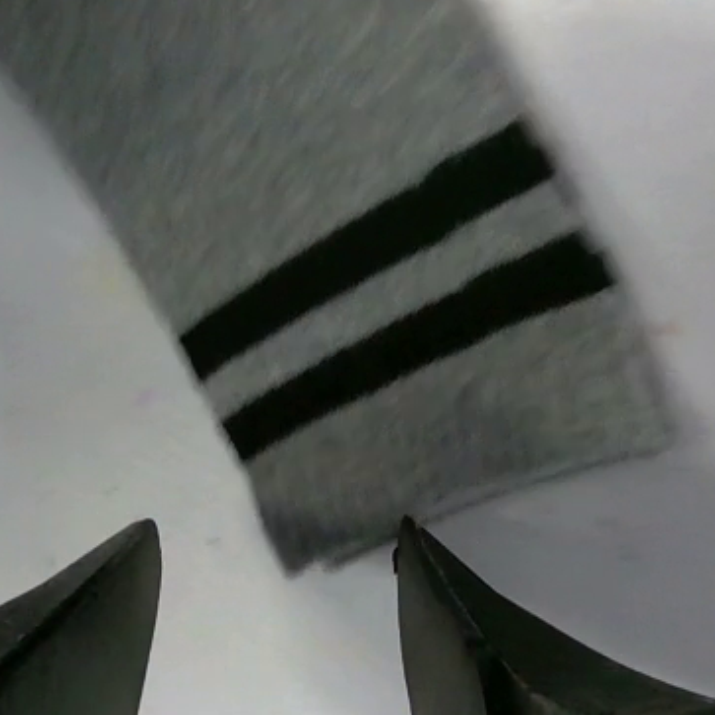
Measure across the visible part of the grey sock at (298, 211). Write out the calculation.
Real size ≈ 8.0 cm
Opposite edges: (156, 298), (509, 82)
Apparent size = √((509 − 156)² + (298 − 82)²) = 414 px
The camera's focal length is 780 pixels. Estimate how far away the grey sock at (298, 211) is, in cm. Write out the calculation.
Distance = focal length × real size / apparent size = 780 × 8.0 / 414 = 15.1 cm
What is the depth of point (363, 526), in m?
0.165
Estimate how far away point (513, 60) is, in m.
0.120
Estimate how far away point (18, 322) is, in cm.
18.2
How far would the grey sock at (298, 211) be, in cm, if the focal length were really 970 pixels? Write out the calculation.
Distance = focal length × real size / apparent size = 970 × 8.0 / 414 = 18.7 cm
